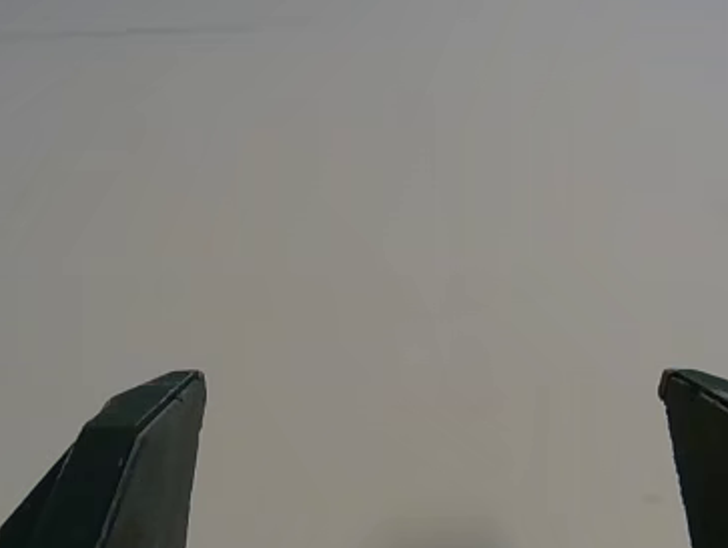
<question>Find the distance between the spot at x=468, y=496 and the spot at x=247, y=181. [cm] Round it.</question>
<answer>roughly 18 centimeters</answer>
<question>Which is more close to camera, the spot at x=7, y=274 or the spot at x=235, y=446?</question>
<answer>the spot at x=235, y=446</answer>
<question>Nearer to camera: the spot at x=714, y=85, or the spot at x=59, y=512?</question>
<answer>the spot at x=59, y=512</answer>
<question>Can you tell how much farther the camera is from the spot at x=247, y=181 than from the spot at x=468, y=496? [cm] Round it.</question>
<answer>roughly 13 centimeters</answer>
